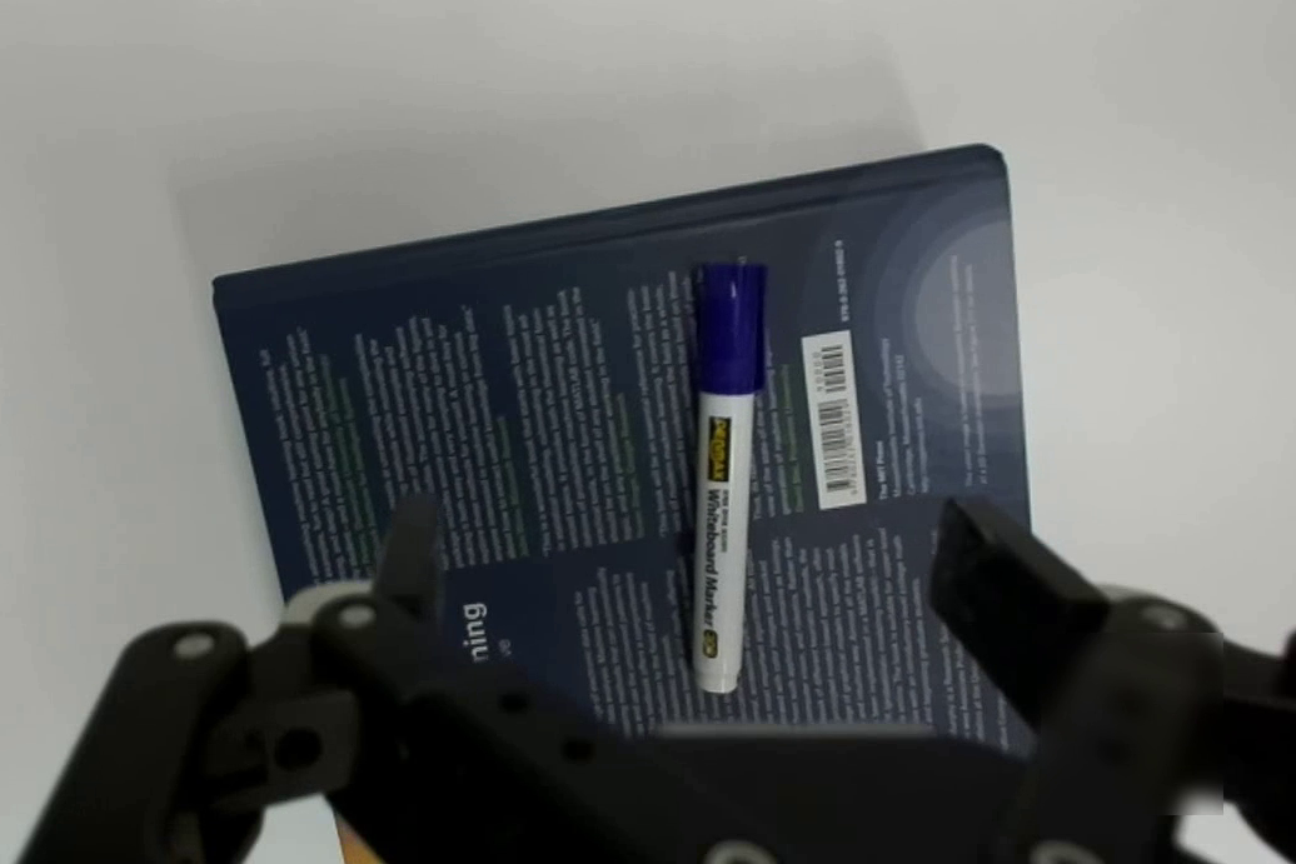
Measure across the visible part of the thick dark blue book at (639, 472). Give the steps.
True span ~ 23.4 cm
Endpoints: (262, 500), (1023, 444)
Span in pixels = sqrt((1023 - 262)**2 + (500 - 444)**2) = 763 px
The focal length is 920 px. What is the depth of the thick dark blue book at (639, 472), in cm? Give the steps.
Distance from the camera = focal length * true span / span in pixels = 920 * 23.4 / 763 = 28.2 cm
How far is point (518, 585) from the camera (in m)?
0.290
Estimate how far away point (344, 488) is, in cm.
28.4
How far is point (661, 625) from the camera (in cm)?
29.2
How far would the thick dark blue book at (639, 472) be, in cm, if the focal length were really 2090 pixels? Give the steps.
Distance from the camera = focal length * true span / span in pixels = 2090 * 23.4 / 763 = 64.1 cm
